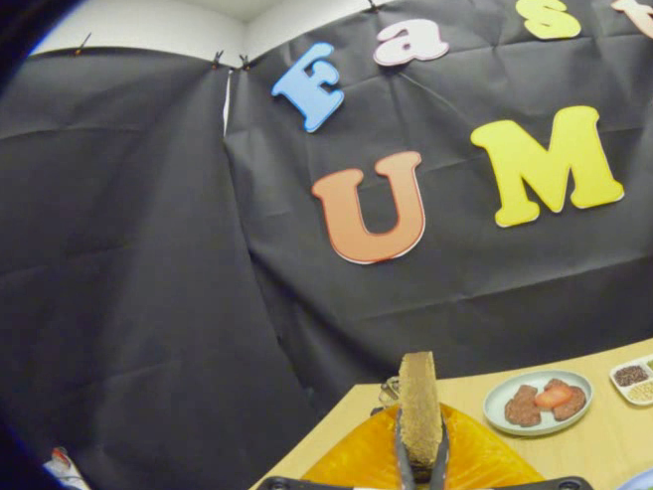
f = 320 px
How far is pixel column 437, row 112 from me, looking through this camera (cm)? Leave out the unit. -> 77.6
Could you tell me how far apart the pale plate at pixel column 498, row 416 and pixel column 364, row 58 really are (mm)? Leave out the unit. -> 1158
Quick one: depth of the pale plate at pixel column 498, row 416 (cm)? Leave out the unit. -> 42.5
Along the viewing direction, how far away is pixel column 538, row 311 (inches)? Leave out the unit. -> 25.6
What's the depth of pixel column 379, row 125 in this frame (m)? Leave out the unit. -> 0.862
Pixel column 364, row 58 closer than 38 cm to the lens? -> No.
